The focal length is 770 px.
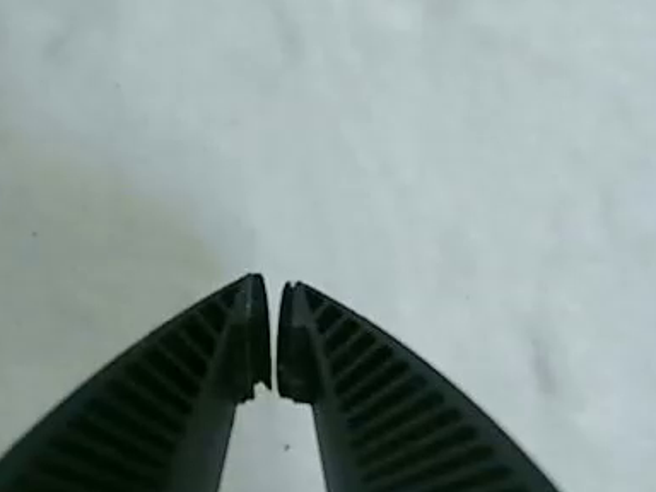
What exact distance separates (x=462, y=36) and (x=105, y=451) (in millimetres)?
94

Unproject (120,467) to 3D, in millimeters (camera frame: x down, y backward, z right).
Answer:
(25, -90, -24)

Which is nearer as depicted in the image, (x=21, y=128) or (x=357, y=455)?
(x=357, y=455)

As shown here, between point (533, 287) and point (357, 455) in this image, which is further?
point (533, 287)

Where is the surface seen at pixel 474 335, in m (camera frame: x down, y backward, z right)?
(0.017, -0.152, 0.028)

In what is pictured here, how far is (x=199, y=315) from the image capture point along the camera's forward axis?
0.118m

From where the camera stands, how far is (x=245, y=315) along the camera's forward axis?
118 mm

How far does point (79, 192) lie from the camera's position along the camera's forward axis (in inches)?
5.57

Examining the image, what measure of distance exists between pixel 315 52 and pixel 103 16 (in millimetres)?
39

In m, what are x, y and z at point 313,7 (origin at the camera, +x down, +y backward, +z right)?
(-0.043, -0.138, -0.003)

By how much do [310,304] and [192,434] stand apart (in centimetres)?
3.2

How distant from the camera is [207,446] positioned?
104mm

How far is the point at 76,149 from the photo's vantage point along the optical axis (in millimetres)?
140

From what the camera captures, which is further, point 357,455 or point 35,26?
point 35,26

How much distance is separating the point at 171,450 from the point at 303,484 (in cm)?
6.9

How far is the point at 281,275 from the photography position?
0.147 m

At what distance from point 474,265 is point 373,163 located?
0.028 metres

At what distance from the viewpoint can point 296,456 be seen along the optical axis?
6.15 inches

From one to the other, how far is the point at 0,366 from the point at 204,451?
2.52 inches

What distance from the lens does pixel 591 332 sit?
153 mm

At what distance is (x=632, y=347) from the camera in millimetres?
155
